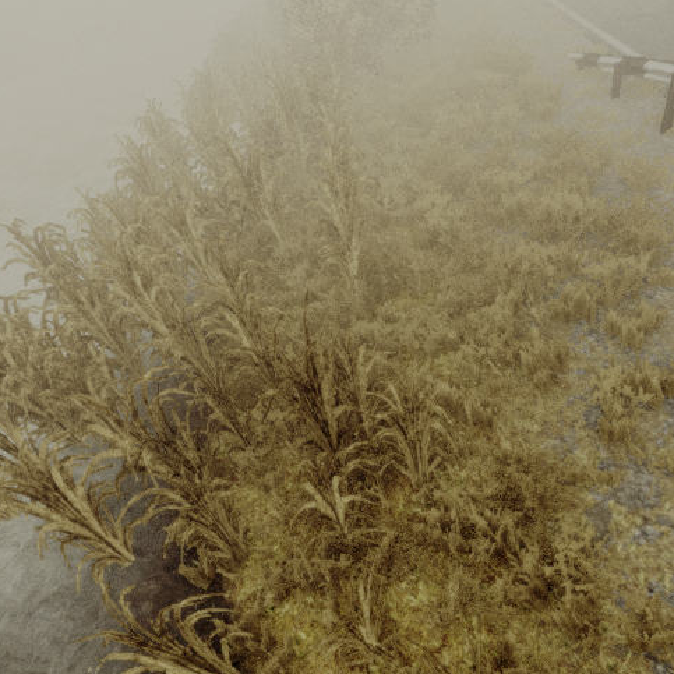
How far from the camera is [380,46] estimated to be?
15440 millimetres

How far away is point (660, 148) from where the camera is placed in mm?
7276

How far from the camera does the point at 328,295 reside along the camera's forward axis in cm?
606

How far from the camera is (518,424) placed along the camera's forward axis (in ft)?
14.2

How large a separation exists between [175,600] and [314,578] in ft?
4.44

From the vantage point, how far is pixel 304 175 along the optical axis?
8.76 meters

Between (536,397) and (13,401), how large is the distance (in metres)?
5.34

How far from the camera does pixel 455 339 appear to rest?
200 inches

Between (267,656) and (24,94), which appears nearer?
(267,656)

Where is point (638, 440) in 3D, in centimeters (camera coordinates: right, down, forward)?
(248, 85, 381)

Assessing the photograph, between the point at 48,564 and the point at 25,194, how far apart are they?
13.8 metres

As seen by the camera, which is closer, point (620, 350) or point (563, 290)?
point (620, 350)

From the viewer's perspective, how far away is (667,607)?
3022mm

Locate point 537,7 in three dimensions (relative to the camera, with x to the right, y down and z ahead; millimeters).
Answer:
(6915, -11398, 15625)

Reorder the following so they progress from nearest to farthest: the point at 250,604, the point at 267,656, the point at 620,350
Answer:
the point at 267,656 → the point at 250,604 → the point at 620,350

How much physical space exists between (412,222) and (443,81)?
20.2 ft

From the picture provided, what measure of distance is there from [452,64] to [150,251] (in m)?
10.3

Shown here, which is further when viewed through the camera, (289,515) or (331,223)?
(331,223)

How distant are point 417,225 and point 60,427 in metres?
5.52

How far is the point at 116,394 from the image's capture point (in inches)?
212

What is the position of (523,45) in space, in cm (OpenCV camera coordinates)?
(526, -826, 1278)

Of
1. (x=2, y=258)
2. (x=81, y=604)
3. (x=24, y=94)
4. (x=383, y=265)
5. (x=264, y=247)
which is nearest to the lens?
(x=81, y=604)

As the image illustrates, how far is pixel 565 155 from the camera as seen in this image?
6.57m
